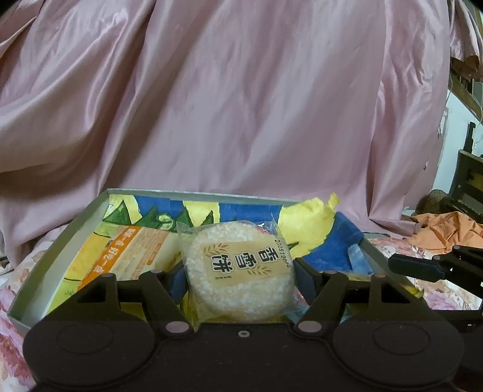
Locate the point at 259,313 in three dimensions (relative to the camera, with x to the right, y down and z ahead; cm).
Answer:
(0.8, 5.6, 11.1)

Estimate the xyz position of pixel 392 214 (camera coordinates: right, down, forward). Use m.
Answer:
(0.424, 0.019, 0.547)

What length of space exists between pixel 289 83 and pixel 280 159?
0.144 m

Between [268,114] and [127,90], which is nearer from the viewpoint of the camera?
[127,90]

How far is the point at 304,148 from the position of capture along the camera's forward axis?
1.371ft

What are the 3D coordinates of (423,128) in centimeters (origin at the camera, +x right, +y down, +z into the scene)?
(46.3, -20.4, 41.6)

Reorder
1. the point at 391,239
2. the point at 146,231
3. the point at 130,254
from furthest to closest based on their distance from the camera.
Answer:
the point at 391,239 → the point at 146,231 → the point at 130,254

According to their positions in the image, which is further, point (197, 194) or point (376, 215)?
point (376, 215)

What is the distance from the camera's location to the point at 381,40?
355mm

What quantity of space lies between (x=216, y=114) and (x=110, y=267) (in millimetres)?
320

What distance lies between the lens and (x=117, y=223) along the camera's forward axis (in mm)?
271

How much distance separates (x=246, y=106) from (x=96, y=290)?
1.207ft

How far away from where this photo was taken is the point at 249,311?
111 mm

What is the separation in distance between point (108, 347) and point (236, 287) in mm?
81

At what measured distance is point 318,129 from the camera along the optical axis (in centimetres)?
40.1

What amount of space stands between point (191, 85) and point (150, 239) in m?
0.308

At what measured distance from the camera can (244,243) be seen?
13.9 cm

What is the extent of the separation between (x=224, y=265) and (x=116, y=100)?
10.47 inches

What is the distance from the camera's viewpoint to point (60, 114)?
6.96 inches

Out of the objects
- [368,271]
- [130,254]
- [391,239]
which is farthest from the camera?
[391,239]

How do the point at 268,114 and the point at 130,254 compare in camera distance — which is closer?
the point at 130,254

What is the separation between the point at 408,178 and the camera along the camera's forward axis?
1.640 ft

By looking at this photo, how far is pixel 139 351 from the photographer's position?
0.151 feet
